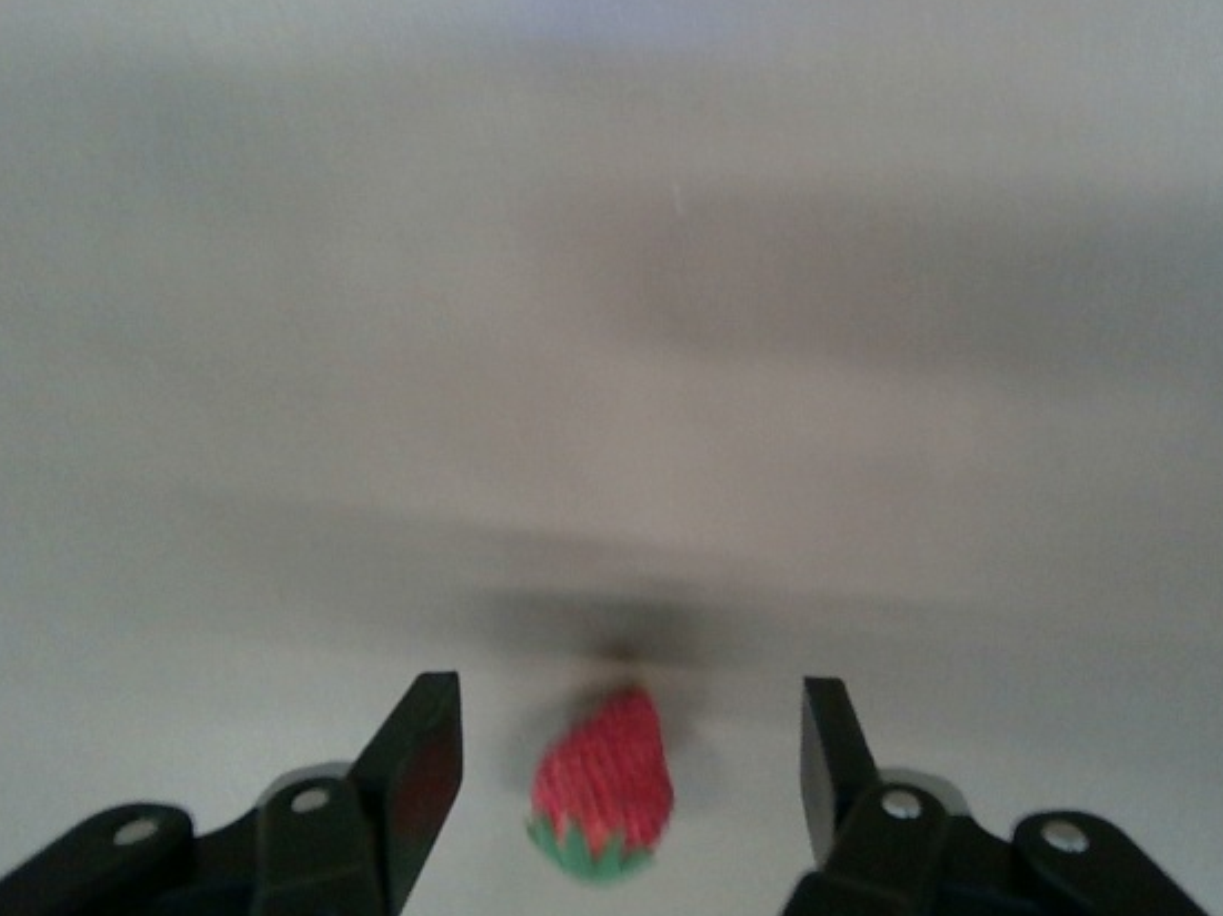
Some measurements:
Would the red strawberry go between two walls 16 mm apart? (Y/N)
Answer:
N.
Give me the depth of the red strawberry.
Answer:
182 mm.
